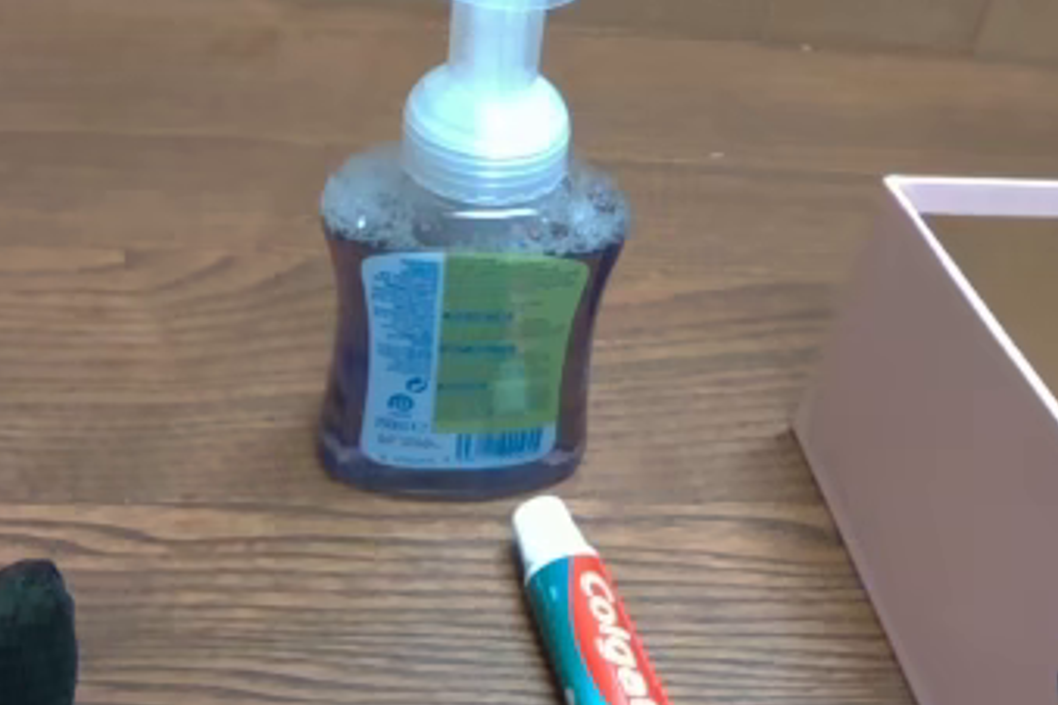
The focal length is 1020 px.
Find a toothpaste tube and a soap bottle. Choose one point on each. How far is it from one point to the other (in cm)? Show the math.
Toothpaste tube: at (613, 697), depth ≈ 24.4 cm
Soap bottle: at (466, 285), depth ≈ 25.4 cm
Offset across the image ≈ 10.6 cm
Depth offset = 25.4 - 24.4 = 1.0 cm
Straight-line distance = sqrt(offset across the image^2 + depth offset^2) = sqrt(10.6^2 + 1.0^2) = 10.6 cm
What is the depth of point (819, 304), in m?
0.42
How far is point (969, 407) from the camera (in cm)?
25.4
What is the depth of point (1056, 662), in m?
0.22
